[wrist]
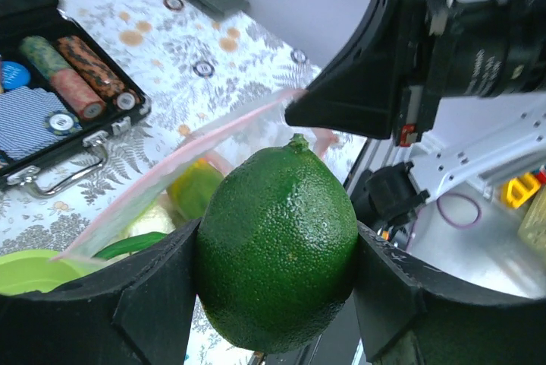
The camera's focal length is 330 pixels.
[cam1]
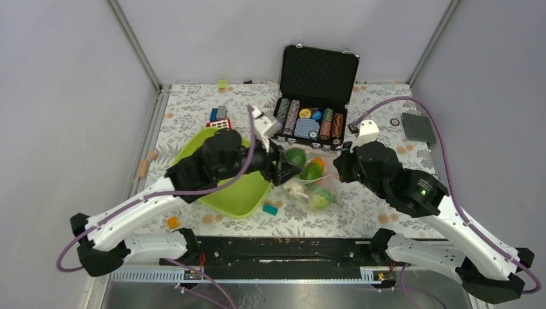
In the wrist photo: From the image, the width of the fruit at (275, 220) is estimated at 6.7 cm.
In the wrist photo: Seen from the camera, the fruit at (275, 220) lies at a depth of 10.6 cm.
